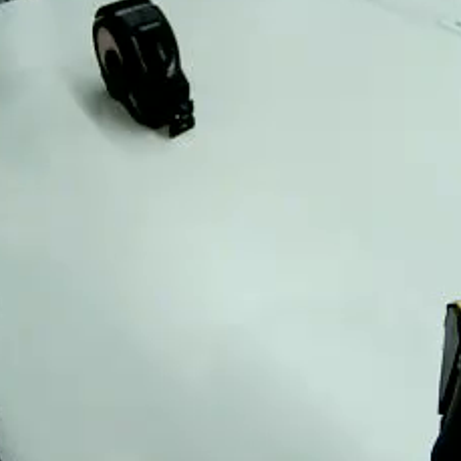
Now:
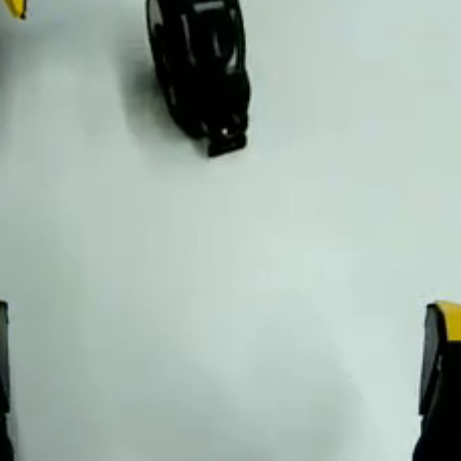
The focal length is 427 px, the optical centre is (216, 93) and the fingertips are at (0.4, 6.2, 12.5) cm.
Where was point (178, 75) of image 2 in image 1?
[133, 84]
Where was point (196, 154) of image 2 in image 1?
[158, 138]
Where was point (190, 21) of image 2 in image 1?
[138, 39]
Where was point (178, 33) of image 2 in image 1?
[130, 50]
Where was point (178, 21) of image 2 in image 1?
[129, 42]
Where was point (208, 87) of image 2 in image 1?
[157, 88]
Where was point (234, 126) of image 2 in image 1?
[183, 111]
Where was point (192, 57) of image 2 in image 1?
[144, 66]
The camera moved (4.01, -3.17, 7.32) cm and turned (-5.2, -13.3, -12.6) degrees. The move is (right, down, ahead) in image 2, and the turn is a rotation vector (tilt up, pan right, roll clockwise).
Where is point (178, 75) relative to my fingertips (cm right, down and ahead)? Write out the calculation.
Match in image 1: (133, 84)
Lens distortion: small
With the camera's turn undone = (133, 84) rotated by (5.2, 13.3, 12.6) degrees = (240, 39)
Disparity in x = 240 - 178 = 62 px
Pixels from centre = 240 - 216 = 24 px
Depth = (focal length * move right - pixels from centre * move ahead) / disparity = (427 * 4.01 - 24 * 7.32) / 62 = (1712.27 - 175.68) / 62 = 1536.59 / 62 = 24.8 cm
Right of the camera = (x - centre x) * depth / focal length = (178 - 216) * 24.8 / 427 = -2.2 cm
Down from the camera = (y - centre y) * depth / focal length = (75 - 93) * 24.8 / 427 = -1.0 cm
From the fingertips = (right, down, depth) - fingertips = (-2.2, -1.0, 24.8) - (0.4, 6.2, 12.5) = (-2.6, -7.2, 12.3) cm
Between the fingers? no
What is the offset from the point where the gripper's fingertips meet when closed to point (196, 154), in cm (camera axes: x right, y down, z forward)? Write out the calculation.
Match in image 1: (158, 138)
Lens distortion: small
With the camera's turn undone = (158, 138) rotated by (5.2, 13.3, 12.6) degrees = (253, 96)
Disparity in y = 96 - 154 = -58 px
Pixels from centre = 96 - 93 = 3 px
Depth = (focal length * move down - pixels from centre * move ahead) / disparity = (427 * (-3.17) - 3 * 7.32) / (-58) = (-1353.59 - 21.96) / (-58) = -1375.55 / (-58) = 23.7 cm
Right of the camera = (x - centre x) * depth / focal length = (196 - 216) * 23.7 / 427 = -1.1 cm
Down from the camera = (y - centre y) * depth / focal length = (154 - 93) * 23.7 / 427 = 3.4 cm
From the fingertips = (right, down, depth) - fingertips = (-1.1, 3.4, 23.7) - (0.4, 6.2, 12.5) = (-1.5, -2.8, 11.2) cm
Between the fingers? no
